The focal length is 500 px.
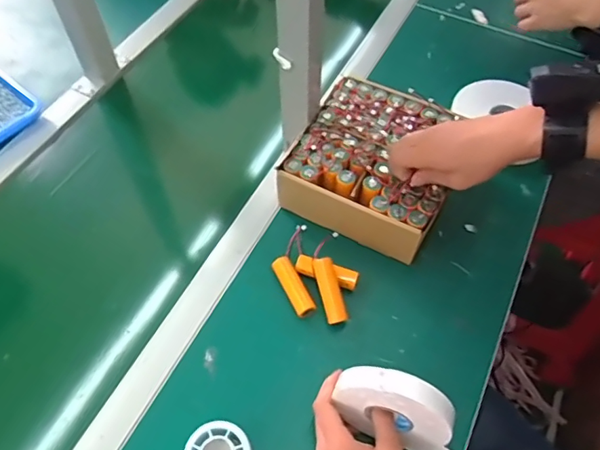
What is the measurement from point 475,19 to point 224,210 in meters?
1.26

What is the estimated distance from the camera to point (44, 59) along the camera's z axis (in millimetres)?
799

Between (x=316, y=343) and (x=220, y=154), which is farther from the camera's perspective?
(x=220, y=154)

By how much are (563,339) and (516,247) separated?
64.9 cm

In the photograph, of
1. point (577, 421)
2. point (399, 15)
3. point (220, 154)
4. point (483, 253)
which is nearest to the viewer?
point (483, 253)

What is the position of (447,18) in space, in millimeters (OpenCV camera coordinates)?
(261, -366, 885)

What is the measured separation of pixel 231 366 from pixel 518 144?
36.3cm

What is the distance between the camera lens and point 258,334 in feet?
1.78

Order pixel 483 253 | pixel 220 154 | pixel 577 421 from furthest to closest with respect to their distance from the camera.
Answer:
pixel 220 154, pixel 577 421, pixel 483 253

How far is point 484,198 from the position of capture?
656mm

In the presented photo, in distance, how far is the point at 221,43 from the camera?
4.838ft

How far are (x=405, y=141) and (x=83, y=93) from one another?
503 millimetres

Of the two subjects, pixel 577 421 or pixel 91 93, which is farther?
pixel 577 421

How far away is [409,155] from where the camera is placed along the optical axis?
519 mm

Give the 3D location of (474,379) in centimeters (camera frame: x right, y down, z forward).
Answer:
(18.5, 16.4, 53.1)

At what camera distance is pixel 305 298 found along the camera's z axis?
1.827 ft

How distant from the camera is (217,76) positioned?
1586 millimetres

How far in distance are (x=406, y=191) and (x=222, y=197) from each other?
143.1 centimetres

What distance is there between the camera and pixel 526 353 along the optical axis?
1.29 metres

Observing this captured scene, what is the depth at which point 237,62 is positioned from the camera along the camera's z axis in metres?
1.55

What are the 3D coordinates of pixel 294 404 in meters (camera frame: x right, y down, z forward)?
(-0.006, 0.184, 0.511)

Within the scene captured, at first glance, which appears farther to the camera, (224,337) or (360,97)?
(360,97)

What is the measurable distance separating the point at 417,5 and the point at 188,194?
119.9 centimetres
